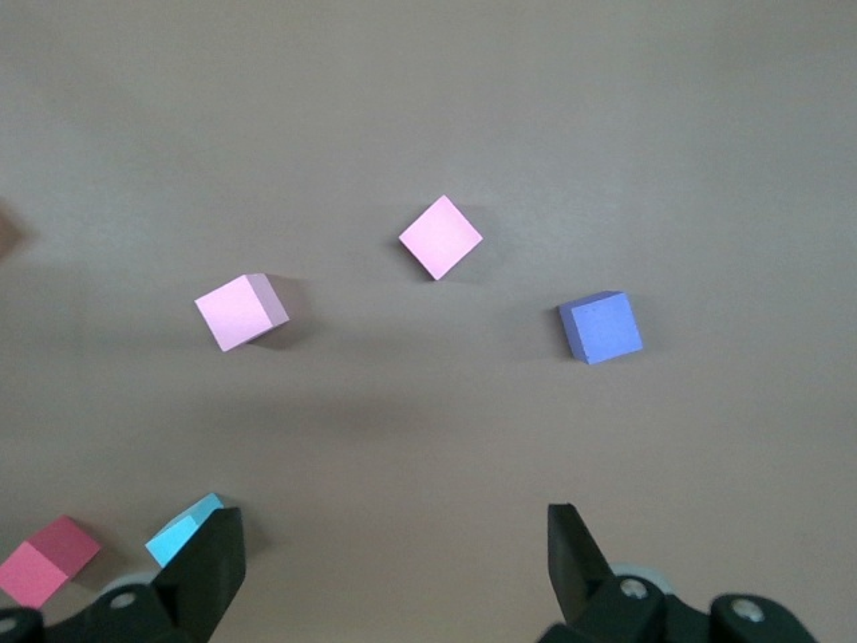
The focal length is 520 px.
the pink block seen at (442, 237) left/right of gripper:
right
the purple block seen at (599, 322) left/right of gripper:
right
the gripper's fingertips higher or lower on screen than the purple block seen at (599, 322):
lower
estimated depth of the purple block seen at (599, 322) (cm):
52.0
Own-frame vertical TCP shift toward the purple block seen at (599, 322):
up
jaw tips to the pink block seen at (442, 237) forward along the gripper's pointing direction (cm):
36.6
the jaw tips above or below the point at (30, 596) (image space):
above
